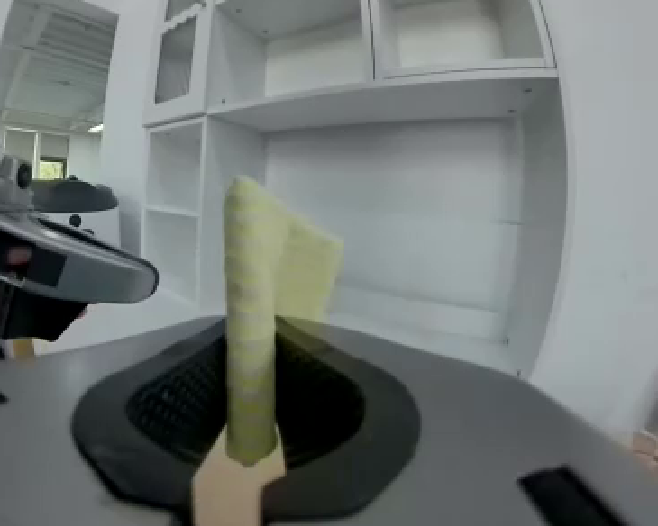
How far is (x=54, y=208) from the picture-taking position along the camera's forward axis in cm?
68.2

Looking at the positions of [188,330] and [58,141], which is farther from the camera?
[58,141]

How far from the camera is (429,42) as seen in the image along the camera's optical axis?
1.770 ft

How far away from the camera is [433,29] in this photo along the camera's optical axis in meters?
0.527

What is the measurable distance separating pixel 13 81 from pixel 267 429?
14.652 feet

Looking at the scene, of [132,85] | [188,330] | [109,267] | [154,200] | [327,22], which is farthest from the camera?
[132,85]

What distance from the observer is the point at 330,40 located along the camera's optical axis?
619 millimetres

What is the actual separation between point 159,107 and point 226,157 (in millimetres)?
265

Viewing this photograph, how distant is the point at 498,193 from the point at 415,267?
0.849ft

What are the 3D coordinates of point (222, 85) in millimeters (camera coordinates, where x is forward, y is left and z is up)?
(565, 261, 453)

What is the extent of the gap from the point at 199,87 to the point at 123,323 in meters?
0.605

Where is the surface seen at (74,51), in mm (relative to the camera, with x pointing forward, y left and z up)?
(1329, 2351, 1905)

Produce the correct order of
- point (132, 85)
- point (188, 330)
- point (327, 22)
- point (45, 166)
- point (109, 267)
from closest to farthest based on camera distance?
point (188, 330) → point (109, 267) → point (327, 22) → point (132, 85) → point (45, 166)

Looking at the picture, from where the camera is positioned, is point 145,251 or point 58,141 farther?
point 58,141

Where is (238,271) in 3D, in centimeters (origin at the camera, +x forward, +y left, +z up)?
(9.1, 3.0, -0.4)

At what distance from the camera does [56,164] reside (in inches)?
131.48

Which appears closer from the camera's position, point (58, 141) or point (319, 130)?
point (319, 130)

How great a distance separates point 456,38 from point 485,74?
1.030 feet

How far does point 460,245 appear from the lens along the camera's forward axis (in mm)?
653

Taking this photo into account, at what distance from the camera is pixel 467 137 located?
590mm

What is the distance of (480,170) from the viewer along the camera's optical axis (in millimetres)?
600

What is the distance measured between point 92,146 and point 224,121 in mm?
5277

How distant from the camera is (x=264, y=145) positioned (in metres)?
0.774
